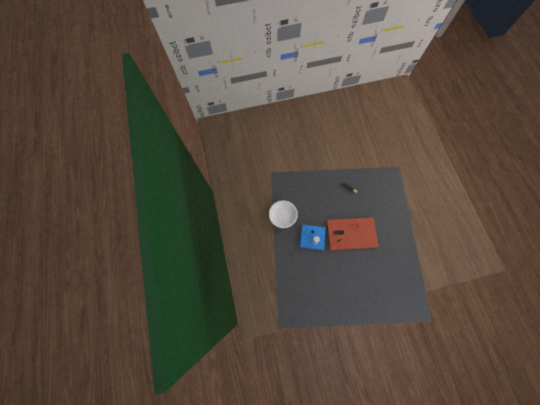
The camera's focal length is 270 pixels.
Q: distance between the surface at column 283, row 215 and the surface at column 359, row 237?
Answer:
approximately 25 centimetres
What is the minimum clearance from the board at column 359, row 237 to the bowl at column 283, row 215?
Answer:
approximately 10 centimetres
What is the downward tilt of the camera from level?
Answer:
approximately 72°
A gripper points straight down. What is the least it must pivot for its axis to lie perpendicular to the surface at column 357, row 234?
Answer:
approximately 0°
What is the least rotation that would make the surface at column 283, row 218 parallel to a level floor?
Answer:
approximately 2°
